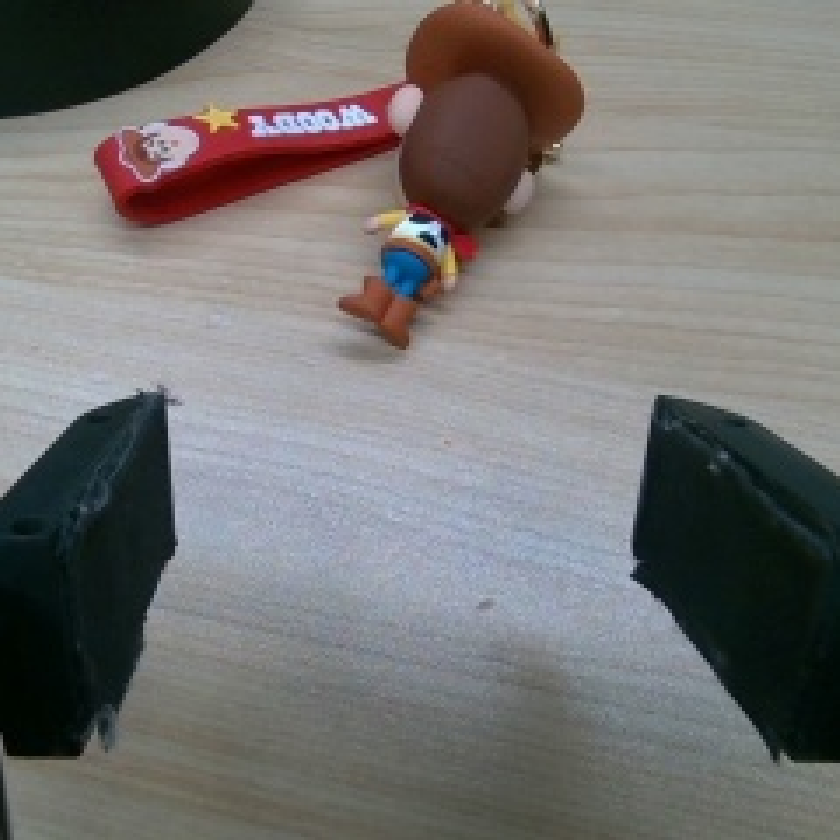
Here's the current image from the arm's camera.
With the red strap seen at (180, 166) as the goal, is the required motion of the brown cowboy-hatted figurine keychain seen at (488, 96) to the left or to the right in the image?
left
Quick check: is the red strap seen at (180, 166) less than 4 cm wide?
yes
